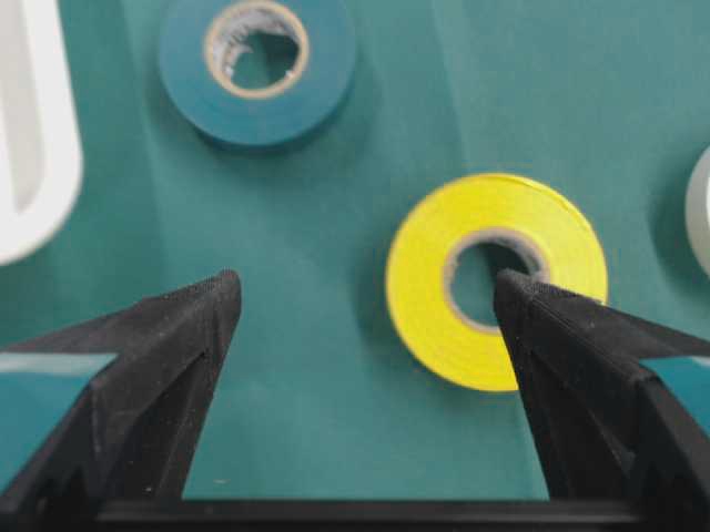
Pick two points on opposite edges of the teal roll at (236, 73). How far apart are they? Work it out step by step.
True span ≈ 6.9 cm
Opposite edges: (160, 73), (353, 73)
Span in pixels = 353 − 160 = 193 px
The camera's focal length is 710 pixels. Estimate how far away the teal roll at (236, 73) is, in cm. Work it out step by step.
Distance from the camera = focal length × true span / span in pixels = 710 × 6.9 / 193 = 25.4 cm
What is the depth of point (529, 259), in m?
0.247
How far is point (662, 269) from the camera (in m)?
0.255
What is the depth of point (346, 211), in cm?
26.1
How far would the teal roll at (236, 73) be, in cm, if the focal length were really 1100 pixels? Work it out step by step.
Distance from the camera = focal length × true span / span in pixels = 1100 × 6.9 / 193 = 39.3 cm
